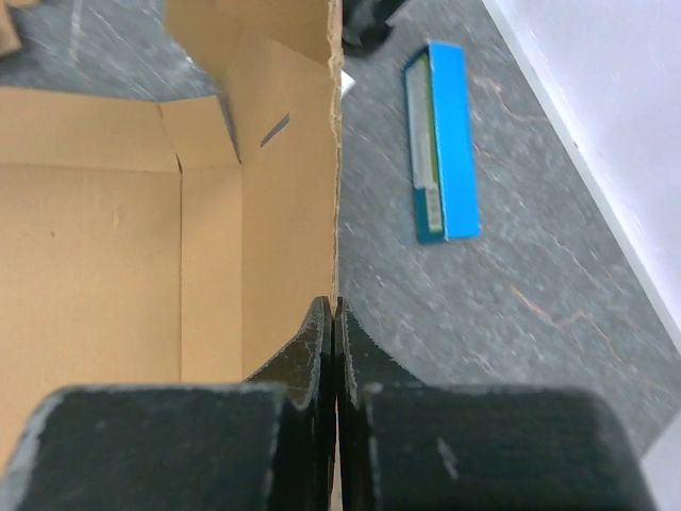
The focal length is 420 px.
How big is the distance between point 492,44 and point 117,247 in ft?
1.464

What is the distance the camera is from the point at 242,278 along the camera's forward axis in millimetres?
342

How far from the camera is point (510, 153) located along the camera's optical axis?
47.3cm

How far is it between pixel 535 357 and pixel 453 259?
154 millimetres

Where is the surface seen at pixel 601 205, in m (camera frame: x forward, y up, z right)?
(0.514, 0.062, 0.328)

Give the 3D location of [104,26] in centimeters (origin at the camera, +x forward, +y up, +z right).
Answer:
(35.1, 19.6, -19.9)

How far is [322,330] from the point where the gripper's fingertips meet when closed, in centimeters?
3.8

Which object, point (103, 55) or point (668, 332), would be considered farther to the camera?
point (668, 332)

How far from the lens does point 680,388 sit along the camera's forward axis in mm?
542

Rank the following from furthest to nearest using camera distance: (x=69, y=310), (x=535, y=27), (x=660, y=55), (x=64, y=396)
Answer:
(x=535, y=27), (x=660, y=55), (x=69, y=310), (x=64, y=396)

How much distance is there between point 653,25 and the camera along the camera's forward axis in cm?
39.1

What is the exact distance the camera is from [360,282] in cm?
41.1

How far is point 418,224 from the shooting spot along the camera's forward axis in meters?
0.425

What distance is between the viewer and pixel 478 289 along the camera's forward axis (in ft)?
1.484

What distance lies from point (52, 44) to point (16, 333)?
23.4 centimetres

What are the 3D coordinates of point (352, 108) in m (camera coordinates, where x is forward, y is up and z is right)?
(0.416, 0.148, 0.014)

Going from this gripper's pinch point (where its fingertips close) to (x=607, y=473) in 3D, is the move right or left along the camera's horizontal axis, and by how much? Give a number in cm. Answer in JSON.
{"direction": "right", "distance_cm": 2.2}

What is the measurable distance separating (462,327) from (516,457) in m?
0.435

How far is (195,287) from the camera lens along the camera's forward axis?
33.2 cm

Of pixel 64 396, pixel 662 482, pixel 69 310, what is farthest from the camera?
pixel 662 482

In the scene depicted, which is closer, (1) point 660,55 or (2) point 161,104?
(2) point 161,104

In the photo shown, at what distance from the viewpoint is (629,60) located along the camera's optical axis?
42.2 cm

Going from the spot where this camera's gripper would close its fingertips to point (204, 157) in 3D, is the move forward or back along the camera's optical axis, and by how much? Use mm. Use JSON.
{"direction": "forward", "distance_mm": 185}

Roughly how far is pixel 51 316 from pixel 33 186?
96mm

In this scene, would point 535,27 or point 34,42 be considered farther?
point 535,27

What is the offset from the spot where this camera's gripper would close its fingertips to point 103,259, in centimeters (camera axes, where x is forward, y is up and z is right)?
(16.2, 1.6, -17.5)

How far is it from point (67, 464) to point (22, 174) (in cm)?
34.9
